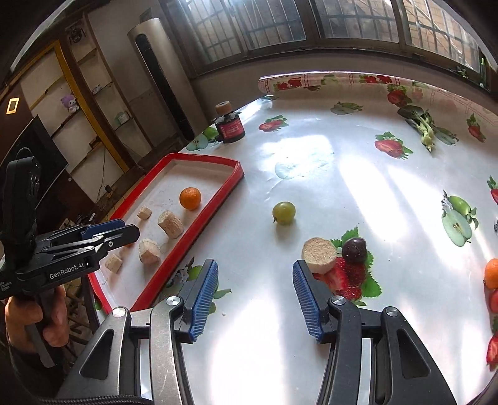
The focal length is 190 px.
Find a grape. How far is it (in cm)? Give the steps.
Pixel: (284, 212)
Edge pixels: (284, 201), (284, 225)
Size in the image = 225 - 201 = 24 px
Real size: about 2.8 cm
Depth = focal length * real size / size in the image = 190 * 2.8 / 24 = 22.2 cm
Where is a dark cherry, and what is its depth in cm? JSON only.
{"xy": [354, 249], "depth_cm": 16.0}
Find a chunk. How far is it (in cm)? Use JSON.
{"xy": [318, 259], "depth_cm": 16.1}
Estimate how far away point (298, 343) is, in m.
0.141
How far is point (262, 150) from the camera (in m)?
0.354
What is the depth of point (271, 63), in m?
1.145
